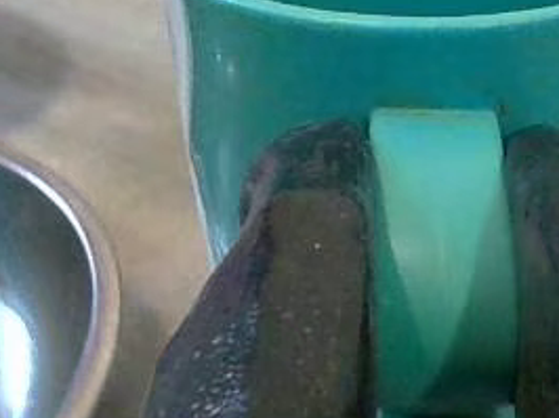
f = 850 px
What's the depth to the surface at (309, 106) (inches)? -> The camera is 4.2 in from the surface at (309, 106).
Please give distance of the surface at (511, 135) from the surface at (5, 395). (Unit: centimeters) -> Looks like 12.8 cm.
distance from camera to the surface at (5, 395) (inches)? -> Its depth is about 7.3 in.
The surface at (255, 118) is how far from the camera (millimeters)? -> It's 113 mm away.
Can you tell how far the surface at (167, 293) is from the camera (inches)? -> The surface at (167, 293) sits about 8.5 in away.
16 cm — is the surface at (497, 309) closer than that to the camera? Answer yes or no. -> Yes.
